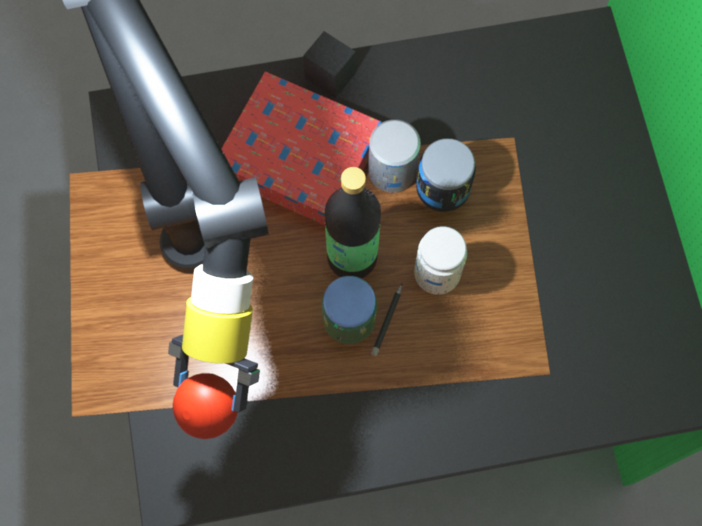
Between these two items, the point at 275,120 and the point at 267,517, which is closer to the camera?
the point at 275,120

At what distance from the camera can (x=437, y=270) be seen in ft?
4.999

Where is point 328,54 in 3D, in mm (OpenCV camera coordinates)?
(-34, -321, 1672)

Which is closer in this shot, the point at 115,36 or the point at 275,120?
the point at 115,36

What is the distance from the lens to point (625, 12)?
172.1cm

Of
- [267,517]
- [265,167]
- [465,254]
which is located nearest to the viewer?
[465,254]

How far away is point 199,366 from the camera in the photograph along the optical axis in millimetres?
1589

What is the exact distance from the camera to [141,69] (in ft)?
3.700

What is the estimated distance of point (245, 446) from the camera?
1554 millimetres

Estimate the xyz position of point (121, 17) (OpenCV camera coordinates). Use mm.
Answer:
(-233, -249, 1103)

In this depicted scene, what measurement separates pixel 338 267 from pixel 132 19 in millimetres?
584

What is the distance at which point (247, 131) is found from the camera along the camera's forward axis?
1.651 metres

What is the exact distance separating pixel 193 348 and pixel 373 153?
1.554ft

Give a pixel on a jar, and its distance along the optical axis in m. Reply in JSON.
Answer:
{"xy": [440, 260], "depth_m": 1.518}

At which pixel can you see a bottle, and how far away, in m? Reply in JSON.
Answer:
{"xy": [352, 226], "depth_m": 1.440}

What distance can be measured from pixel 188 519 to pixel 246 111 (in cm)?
61.0

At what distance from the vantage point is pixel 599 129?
1.713m

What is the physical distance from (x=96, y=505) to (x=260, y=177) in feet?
3.030

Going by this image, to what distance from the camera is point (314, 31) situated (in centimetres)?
254.5
